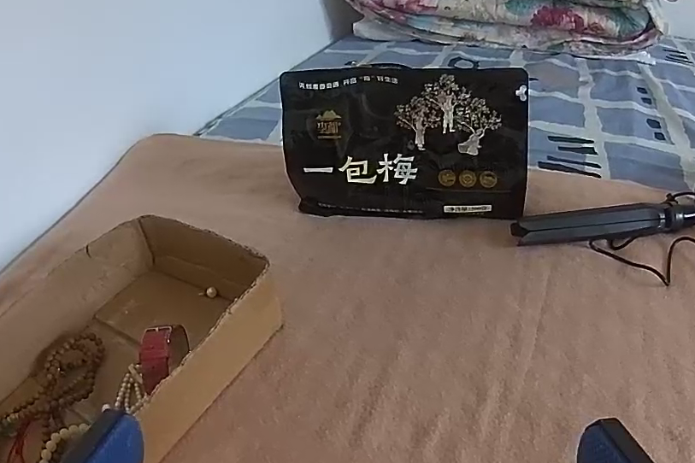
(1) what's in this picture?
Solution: A bed with a pinkish-brown blanket holds an open cardboard box of beads and a red strap, a black package with Chinese text, a dark corded device and some folded floral bedding.
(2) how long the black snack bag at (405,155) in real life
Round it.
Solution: 0.24 m
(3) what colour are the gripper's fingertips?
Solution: dark blue and black
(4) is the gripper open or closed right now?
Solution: The gripper is open.
